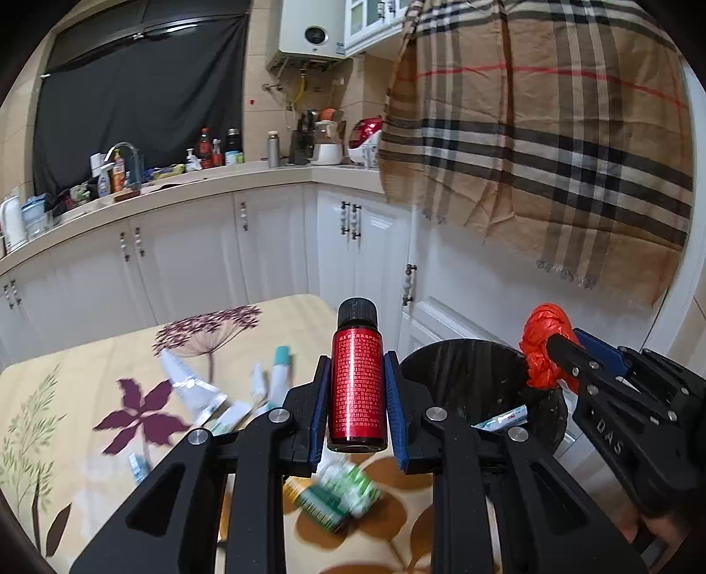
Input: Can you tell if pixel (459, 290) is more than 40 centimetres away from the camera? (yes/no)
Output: yes
